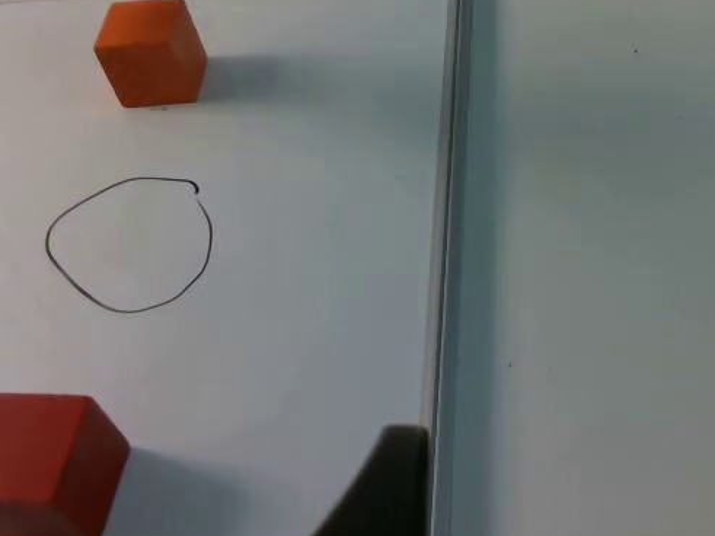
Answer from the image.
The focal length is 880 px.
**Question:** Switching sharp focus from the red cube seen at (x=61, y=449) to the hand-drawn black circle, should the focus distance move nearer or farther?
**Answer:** farther

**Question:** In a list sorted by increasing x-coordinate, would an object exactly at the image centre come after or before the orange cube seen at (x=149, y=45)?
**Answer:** after

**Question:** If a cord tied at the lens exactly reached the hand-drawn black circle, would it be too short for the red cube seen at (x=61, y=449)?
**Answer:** no

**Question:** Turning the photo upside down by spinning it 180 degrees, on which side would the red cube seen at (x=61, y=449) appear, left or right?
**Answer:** right

